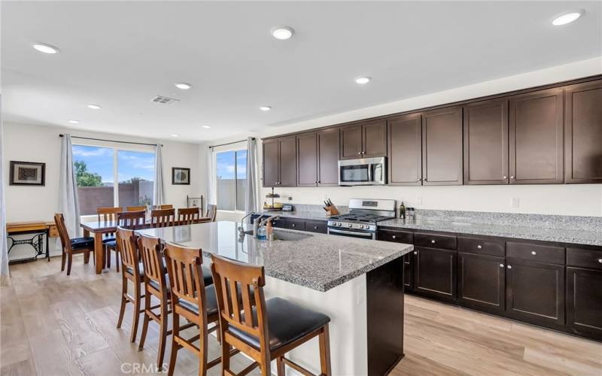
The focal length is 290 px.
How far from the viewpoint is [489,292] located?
115 inches

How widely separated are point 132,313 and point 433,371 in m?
2.98

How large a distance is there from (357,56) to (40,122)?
5.90 metres

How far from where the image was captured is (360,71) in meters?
3.02

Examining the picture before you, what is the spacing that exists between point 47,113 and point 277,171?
3826 mm

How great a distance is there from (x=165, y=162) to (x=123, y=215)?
3.06m

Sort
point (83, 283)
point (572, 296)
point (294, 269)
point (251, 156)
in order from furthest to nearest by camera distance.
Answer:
point (251, 156), point (83, 283), point (572, 296), point (294, 269)

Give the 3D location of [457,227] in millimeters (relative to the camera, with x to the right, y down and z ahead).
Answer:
(1747, 440, 3205)

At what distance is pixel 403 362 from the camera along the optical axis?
2209 mm

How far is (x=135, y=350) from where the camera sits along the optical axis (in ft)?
7.88

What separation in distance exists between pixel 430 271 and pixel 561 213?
1424 mm

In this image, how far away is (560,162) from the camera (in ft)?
9.05

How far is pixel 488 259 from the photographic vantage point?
290cm

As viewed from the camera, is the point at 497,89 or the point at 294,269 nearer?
the point at 294,269

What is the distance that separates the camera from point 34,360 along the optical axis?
7.47 ft

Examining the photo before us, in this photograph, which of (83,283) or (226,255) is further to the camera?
(83,283)

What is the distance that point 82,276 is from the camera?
4.38 metres

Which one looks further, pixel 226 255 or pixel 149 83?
pixel 149 83

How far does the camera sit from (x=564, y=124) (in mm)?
2736

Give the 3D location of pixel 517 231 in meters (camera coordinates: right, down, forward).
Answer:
(2.12, 0.43, 2.82)

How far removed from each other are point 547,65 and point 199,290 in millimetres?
3779

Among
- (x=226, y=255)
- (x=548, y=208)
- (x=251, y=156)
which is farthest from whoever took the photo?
(x=251, y=156)

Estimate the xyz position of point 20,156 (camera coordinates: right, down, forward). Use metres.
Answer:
(-5.25, -0.60, 5.39)
